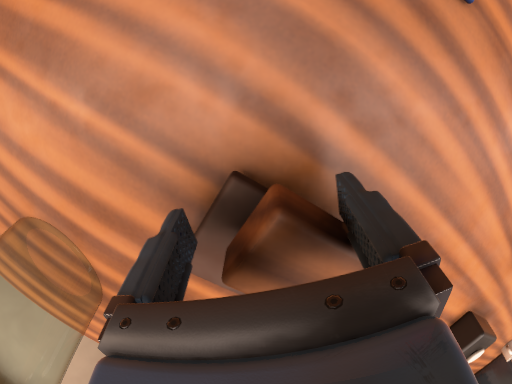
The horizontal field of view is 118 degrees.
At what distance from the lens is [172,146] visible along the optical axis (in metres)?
0.170

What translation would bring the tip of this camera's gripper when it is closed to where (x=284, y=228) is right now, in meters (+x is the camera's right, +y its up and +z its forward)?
(0.009, -0.005, -0.039)

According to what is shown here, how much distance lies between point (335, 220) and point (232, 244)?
0.063 meters

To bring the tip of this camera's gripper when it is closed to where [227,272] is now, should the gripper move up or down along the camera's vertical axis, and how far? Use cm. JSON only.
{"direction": "down", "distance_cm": 3.2}

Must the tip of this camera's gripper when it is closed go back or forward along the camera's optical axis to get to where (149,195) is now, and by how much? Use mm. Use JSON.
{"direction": "forward", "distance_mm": 35}

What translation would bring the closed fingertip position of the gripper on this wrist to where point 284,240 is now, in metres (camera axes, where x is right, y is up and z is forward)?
(0.010, -0.012, -0.036)

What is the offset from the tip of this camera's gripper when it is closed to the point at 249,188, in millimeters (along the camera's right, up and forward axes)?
(-8, 14, 12)

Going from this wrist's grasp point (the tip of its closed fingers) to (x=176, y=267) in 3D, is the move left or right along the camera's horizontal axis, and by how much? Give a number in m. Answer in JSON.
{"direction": "left", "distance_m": 0.046}

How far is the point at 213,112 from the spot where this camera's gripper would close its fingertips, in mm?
73

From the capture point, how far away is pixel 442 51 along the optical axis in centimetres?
13.1

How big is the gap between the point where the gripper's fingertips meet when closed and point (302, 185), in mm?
46

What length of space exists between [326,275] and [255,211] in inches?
2.11

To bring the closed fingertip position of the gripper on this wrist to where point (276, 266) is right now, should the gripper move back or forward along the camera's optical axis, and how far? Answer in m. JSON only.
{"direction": "back", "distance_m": 0.028}

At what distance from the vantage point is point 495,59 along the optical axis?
12.4 cm

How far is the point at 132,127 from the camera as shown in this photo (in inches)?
6.43

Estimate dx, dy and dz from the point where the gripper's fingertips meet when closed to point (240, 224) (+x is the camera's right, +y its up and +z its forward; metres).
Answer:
(-0.015, -0.012, 0.024)

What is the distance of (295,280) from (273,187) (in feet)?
0.172

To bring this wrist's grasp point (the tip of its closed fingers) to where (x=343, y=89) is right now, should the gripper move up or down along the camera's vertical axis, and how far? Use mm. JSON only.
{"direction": "up", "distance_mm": 80}

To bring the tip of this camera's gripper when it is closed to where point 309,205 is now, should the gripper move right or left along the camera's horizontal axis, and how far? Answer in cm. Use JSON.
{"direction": "right", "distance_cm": 2.6}

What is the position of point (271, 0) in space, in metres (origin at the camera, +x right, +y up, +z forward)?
(0.010, 0.121, 0.125)
